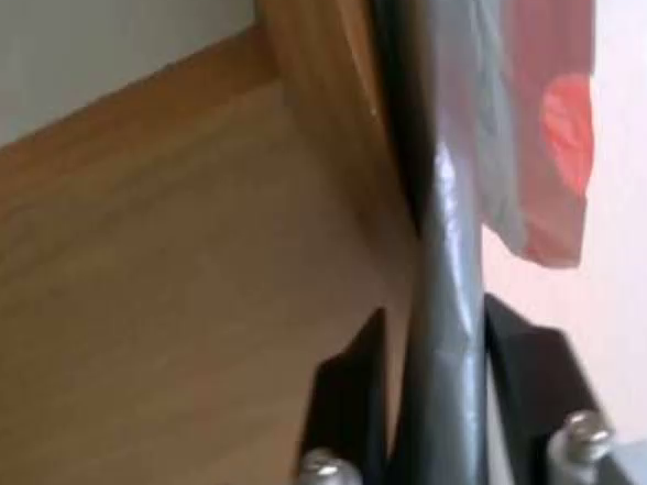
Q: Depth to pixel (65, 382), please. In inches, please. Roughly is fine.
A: 6 inches.
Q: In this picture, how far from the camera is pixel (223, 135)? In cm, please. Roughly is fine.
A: 11 centimeters.
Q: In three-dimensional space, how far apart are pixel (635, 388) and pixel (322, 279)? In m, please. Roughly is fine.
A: 0.30 meters.
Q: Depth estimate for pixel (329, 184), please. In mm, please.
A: 117 millimeters.
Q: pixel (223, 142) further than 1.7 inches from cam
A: Yes.
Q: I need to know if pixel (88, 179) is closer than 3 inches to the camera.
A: No.
